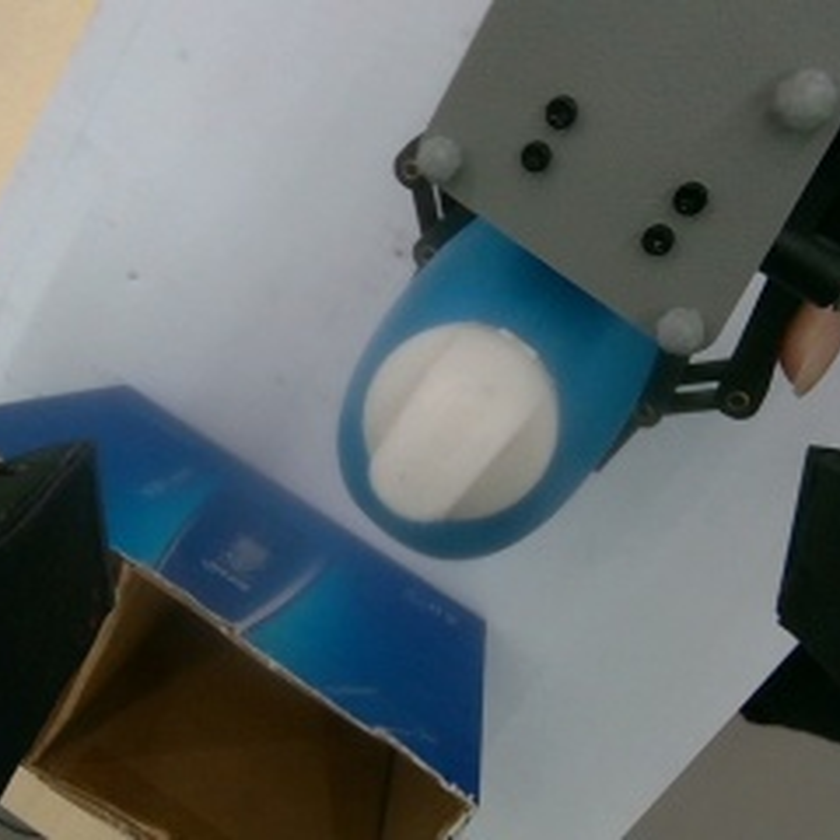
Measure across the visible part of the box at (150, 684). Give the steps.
Physical size ~ 17.6 cm
Opposite edges: (73, 800), (281, 489)
Size in the image = sqrt((281 - 73)**2 + (800 - 489)**2) = 374 px
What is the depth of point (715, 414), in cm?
39.2
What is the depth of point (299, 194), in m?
0.41
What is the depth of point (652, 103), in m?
0.11
